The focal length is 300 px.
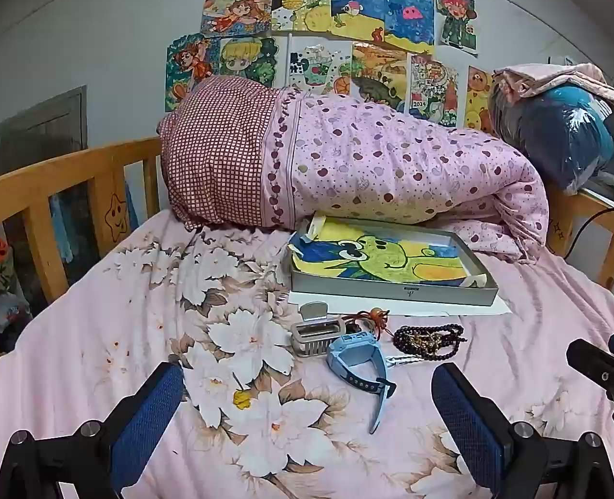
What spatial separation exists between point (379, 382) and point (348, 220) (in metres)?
0.43

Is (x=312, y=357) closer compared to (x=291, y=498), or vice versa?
(x=291, y=498)

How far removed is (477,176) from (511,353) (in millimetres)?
380

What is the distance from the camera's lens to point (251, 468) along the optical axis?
18.5cm

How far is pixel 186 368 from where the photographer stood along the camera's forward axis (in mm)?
283

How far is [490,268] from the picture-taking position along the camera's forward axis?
1.815 ft

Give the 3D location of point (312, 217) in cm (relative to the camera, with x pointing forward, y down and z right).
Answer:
(63.9, -7.0, 1.2)

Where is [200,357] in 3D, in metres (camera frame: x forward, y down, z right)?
(0.300, 0.119, -0.120)

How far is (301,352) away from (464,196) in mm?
482

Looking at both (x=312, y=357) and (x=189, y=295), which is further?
(x=189, y=295)

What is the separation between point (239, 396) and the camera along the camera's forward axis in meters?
0.26

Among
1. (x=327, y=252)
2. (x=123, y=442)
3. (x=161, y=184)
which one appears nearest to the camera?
(x=123, y=442)

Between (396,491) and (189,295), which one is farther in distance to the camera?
(189,295)

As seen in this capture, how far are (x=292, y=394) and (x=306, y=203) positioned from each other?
0.41 metres

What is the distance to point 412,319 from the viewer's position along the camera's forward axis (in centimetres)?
39.9

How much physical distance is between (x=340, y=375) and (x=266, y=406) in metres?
0.09

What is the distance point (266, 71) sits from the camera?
3.640 feet

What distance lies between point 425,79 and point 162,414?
1498 millimetres

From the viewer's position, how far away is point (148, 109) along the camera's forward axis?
1118mm

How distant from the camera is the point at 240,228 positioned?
0.67 meters

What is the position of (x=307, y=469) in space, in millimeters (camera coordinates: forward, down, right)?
(188, 174, 1)

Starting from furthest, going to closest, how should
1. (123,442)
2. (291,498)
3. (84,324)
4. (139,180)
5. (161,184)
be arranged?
1. (139,180)
2. (161,184)
3. (84,324)
4. (291,498)
5. (123,442)

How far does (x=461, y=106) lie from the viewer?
3.938ft
